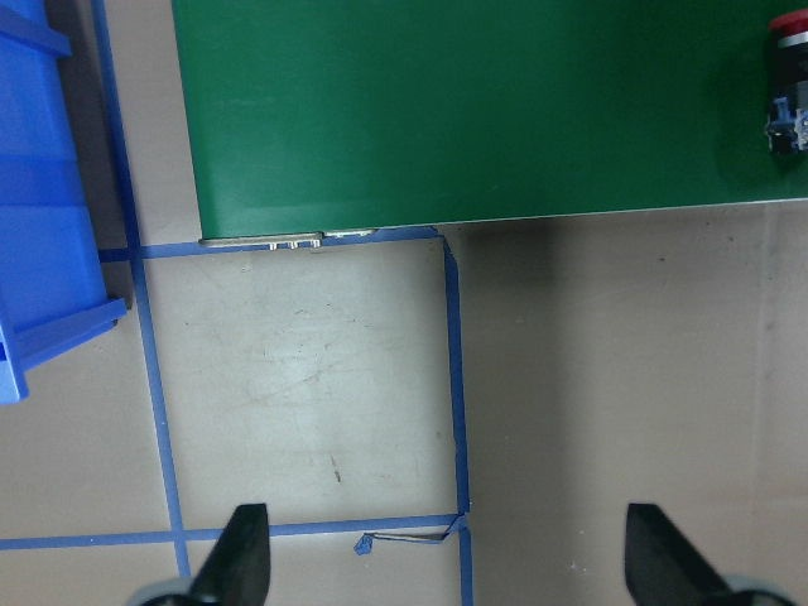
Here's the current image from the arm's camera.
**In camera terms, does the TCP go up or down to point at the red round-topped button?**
up

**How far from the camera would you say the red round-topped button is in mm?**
about 345 millimetres

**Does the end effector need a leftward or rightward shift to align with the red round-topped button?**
right

